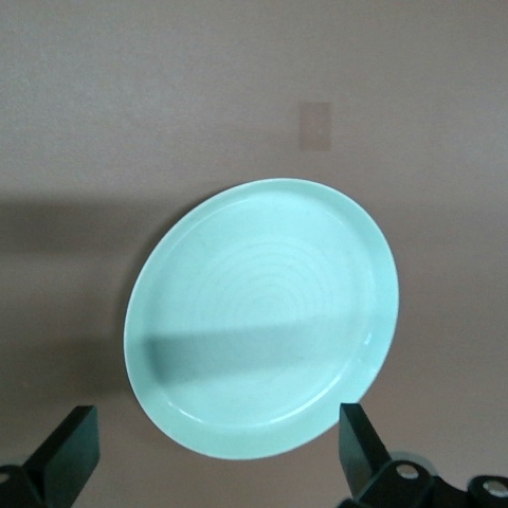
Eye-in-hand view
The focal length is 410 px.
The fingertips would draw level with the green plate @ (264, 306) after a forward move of 4 inches.
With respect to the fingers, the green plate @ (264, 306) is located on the right.
